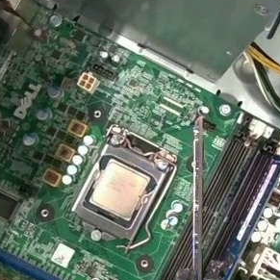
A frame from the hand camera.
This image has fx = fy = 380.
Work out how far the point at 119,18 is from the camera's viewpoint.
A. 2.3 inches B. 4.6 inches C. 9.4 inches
C
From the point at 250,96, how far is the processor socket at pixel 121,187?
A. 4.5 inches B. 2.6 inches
A
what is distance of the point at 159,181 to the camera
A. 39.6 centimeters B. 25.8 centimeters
B
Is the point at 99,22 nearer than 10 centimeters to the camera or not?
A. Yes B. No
B
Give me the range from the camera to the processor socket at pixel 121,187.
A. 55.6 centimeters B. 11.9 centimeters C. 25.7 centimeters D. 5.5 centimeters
C
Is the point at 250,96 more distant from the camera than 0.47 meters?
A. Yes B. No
B
